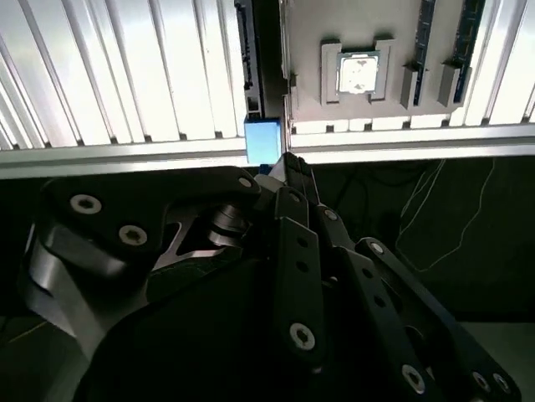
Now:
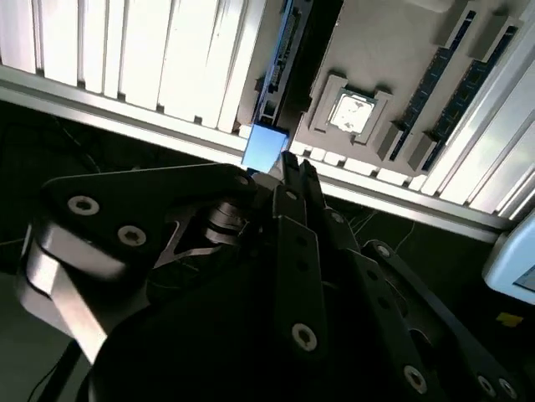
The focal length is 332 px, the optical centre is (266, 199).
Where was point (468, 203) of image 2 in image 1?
[527, 117]
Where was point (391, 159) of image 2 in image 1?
[415, 104]
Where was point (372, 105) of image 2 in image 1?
[376, 58]
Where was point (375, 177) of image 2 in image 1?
[409, 128]
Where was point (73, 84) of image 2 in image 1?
[108, 142]
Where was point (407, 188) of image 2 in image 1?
[448, 126]
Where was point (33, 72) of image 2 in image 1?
[75, 145]
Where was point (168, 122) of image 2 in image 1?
[193, 146]
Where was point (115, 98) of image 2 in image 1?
[144, 141]
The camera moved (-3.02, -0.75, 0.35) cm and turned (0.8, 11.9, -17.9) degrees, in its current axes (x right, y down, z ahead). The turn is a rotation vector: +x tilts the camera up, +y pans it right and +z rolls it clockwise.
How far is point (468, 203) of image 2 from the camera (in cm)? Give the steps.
Same point in image 1: (527, 117)
Lens distortion: small
Without the rotation = (527, 117) rotated by (-0.8, -11.9, 17.9) degrees = (440, 195)
Disparity in x = 440 - 468 = -28 px
Pixels from centre = 440 - 266 = 174 px
Depth = (focal length · move right - pixels from centre · move ahead) / disparity = (332 · (-3.02) - 174 · 0.35) / (-28) = (-1002.64 - 60.9) / (-28) = -1063.54 / (-28) = 38.0 cm
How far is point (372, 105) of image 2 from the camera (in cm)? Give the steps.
Same point in image 1: (376, 58)
Lens distortion: small
Without the rotation = (376, 58) rotated by (-0.8, -11.9, 17.9) degrees = (338, 99)
Disparity in x = 338 - 372 = -34 px
Pixels from centre = 338 - 266 = 72 px
Depth = (focal length · move right - pixels from centre · move ahead) / disparity = (332 · (-3.02) - 72 · 0.35) / (-34) = (-1002.64 - 25.2) / (-34) = -1027.84 / (-34) = 30.2 cm
